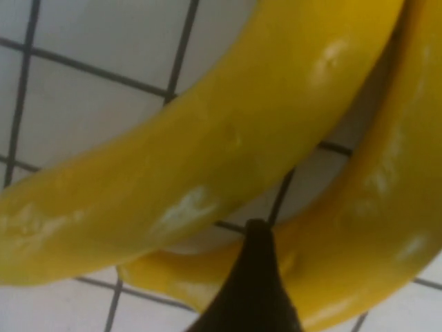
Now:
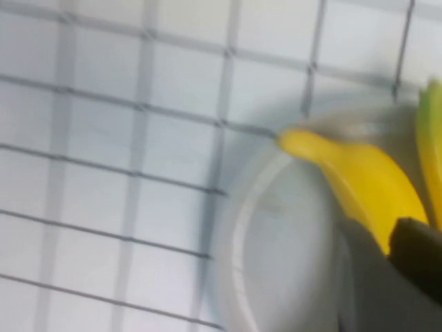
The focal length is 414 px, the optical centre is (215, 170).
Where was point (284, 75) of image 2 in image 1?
out of view
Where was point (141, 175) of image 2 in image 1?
out of view
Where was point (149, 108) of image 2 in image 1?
out of view
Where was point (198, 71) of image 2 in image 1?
out of view
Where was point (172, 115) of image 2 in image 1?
out of view
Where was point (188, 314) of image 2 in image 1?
out of view
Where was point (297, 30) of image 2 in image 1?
out of view
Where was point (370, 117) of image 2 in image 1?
out of view
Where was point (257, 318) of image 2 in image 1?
out of view
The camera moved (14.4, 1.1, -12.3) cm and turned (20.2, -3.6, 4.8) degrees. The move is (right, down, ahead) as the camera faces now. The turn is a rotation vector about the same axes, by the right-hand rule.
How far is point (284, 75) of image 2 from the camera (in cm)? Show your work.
Same point in image 1: out of view, so can't triangulate
Depth ≈ 24.9 cm
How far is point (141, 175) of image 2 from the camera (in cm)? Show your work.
Same point in image 1: out of view, so can't triangulate
Depth ≈ 26.0 cm
